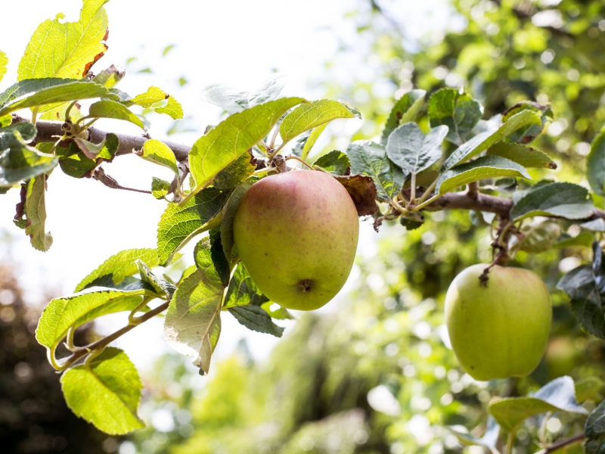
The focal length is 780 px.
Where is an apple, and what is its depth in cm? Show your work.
Location: (296, 237)
Opposite edges: (290, 172), (305, 309)
Span in pixels = √((305 − 290)² + (309 − 172)²) = 138 px
True span ≈ 7.6 cm
Depth = focal length × true span / span in pixels = 780 × 7.6 / 138 = 43.0 cm
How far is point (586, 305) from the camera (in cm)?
59.1
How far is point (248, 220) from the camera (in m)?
0.424
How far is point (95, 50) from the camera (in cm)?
45.6
